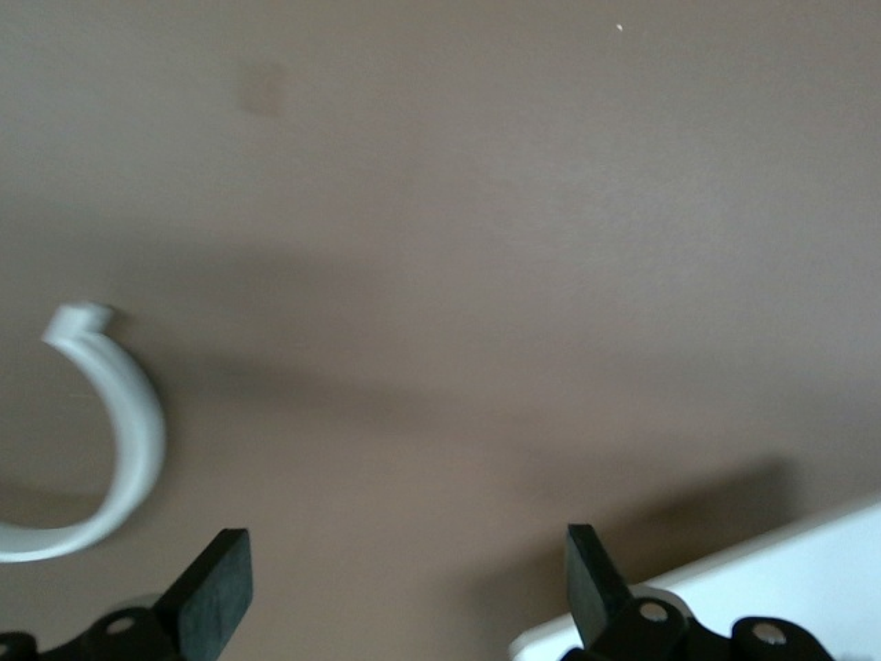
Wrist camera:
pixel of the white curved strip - (127, 427)
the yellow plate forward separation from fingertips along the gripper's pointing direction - Can't see any yellow plate
